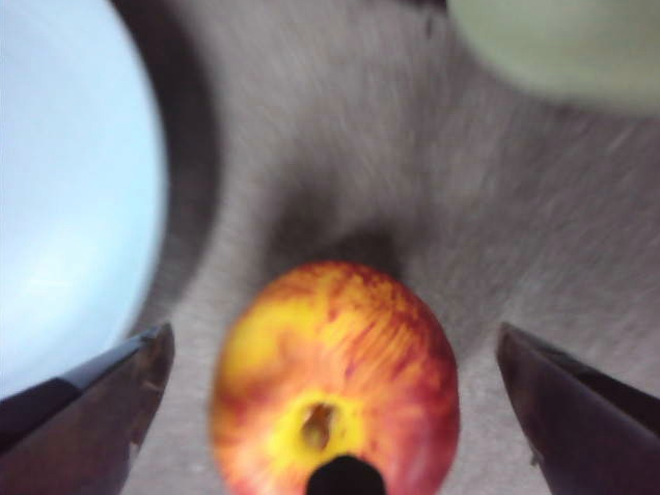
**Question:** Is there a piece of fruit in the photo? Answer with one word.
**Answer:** Yes

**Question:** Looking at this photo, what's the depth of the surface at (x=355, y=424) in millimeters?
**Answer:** The surface at (x=355, y=424) is at a depth of 110 mm.

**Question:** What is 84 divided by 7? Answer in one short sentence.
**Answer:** 84 divided by 7 is 12.

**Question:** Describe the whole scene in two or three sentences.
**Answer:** A gripper's dark fingers reach in from the left and right edges, with a red and yellow apple between them on a greyish-brown surface. A smooth, pale blue round object is partly visible on the left, and part of a pale green object shows at the top right. The picture is slightly blurry.

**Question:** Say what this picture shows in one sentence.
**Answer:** A red and yellow apple sits between the two dark fingers of a gripper, with parts of a pale blue round object and a pale green object nearby.

